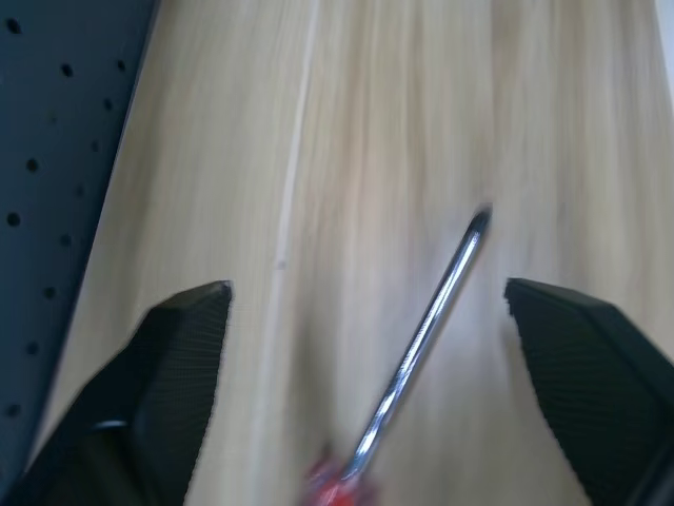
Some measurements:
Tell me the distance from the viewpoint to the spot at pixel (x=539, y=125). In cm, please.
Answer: 14.9
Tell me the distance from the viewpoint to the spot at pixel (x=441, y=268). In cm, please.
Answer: 14.4
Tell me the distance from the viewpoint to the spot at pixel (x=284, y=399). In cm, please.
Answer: 14.7
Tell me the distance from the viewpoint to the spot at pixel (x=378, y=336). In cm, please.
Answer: 14.4
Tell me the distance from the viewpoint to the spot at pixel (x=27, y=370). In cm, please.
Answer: 16.8
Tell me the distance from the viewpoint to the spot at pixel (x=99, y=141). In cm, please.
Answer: 19.9
